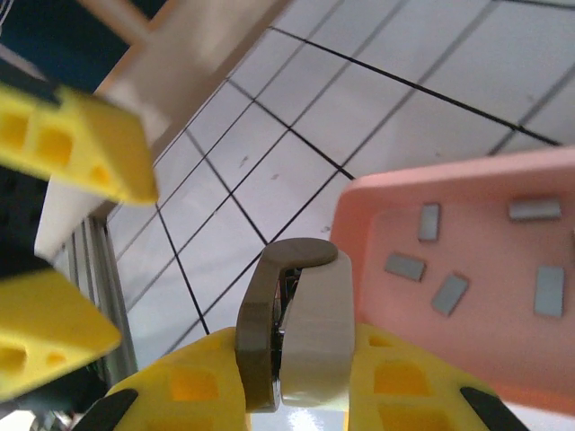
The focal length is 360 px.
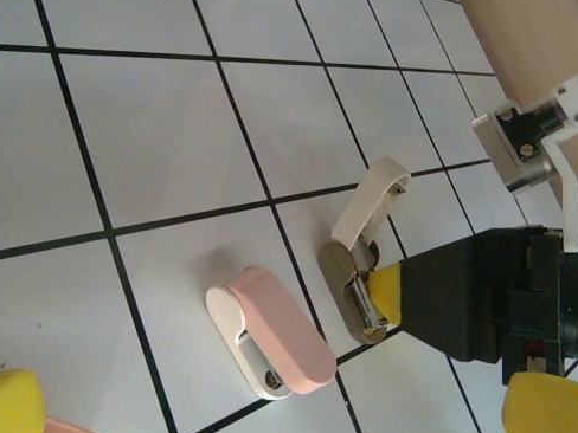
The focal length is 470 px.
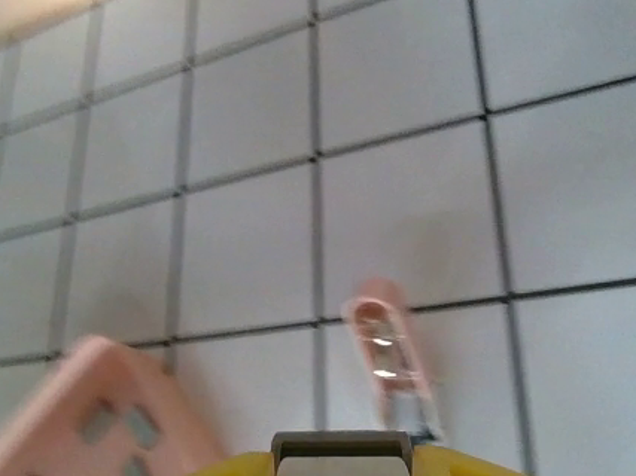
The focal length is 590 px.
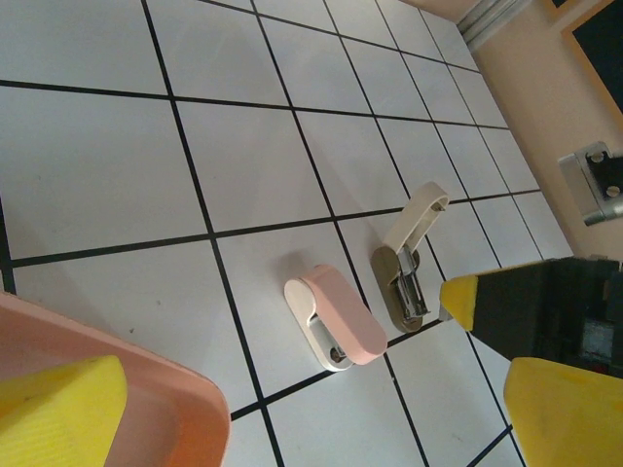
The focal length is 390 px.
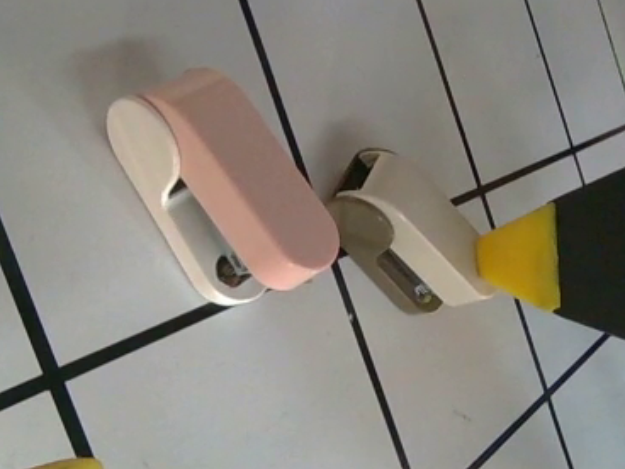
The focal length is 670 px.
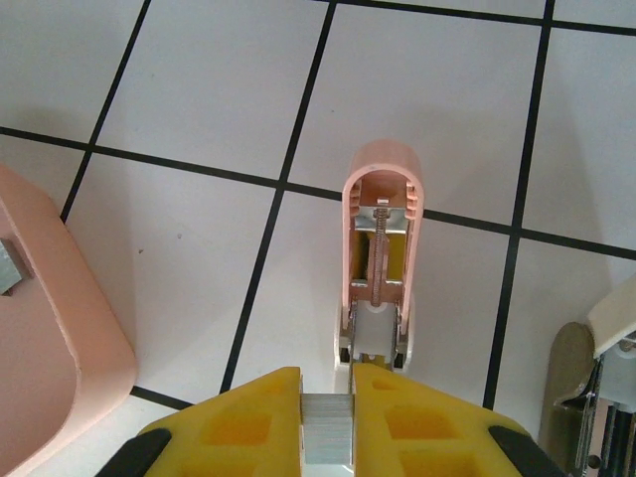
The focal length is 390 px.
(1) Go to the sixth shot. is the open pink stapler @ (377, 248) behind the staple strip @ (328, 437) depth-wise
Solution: Yes.
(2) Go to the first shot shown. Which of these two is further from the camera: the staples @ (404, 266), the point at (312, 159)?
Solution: The point at (312, 159).
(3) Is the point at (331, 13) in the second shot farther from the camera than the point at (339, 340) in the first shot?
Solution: Yes.
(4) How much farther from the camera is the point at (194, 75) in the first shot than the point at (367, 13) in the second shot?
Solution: 16.1cm.
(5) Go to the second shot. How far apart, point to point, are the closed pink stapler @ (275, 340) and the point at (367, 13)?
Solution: 34.1cm.
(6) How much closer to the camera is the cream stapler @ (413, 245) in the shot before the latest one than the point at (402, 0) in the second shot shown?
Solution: 26.2cm.
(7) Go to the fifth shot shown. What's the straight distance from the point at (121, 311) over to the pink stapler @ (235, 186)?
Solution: 4.7cm.
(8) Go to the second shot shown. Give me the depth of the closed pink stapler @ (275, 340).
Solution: 20.6cm.
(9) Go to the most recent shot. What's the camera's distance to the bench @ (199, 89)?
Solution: 19.2cm.
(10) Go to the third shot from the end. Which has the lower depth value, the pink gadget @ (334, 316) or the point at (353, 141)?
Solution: The pink gadget @ (334, 316).
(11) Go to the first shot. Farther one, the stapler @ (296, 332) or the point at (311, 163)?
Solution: The point at (311, 163).
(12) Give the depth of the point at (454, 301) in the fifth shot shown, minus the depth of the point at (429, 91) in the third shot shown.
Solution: -9.7cm.
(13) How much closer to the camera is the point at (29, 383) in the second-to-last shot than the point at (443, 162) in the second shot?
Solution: 25.4cm.
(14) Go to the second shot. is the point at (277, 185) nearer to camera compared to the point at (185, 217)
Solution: No.
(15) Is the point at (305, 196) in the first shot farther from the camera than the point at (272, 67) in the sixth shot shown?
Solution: Yes.
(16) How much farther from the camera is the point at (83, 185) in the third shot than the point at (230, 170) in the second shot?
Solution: 16.7cm.
